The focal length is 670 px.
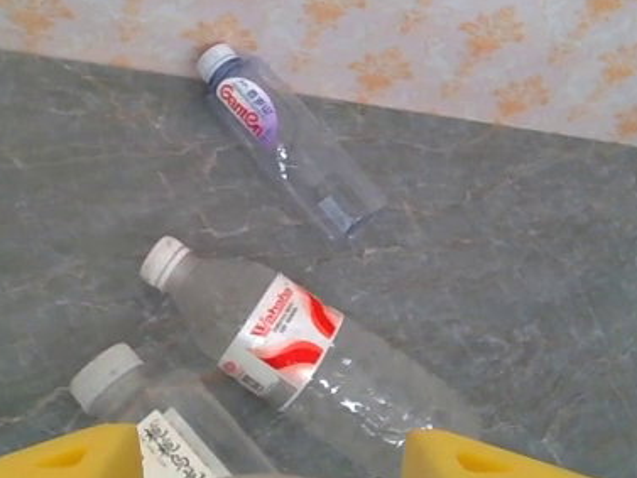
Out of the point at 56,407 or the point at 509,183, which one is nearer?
the point at 56,407

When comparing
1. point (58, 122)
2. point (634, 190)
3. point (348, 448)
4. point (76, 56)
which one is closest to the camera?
point (348, 448)

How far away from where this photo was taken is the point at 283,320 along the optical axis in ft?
1.265

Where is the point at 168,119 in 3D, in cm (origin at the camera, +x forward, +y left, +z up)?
(50.5, 11.7, 9.3)

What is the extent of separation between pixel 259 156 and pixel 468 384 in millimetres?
223

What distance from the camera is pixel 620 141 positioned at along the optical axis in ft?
2.316

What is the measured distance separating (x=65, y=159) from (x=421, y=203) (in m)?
0.285

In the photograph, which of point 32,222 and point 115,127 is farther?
point 115,127

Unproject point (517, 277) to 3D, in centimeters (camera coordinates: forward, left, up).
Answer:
(55.7, -16.1, -3.1)

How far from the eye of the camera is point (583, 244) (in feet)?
1.996

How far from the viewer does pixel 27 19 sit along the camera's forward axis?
0.471 metres

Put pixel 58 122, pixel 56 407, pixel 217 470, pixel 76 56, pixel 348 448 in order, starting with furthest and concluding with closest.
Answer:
pixel 76 56 > pixel 58 122 > pixel 348 448 > pixel 56 407 > pixel 217 470

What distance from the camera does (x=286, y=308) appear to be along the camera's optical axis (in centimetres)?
39.0

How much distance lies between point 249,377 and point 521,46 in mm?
367

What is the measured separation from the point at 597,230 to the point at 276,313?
36.7 centimetres

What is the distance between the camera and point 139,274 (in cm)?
43.2

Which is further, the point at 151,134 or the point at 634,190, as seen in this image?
the point at 634,190

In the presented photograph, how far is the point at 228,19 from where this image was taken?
500 millimetres

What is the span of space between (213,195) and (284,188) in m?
0.053

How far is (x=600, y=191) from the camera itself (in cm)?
65.4

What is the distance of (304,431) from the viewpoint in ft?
1.390

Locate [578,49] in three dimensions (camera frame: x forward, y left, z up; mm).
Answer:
(581, -222, 163)

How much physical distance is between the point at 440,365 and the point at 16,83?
1.218ft
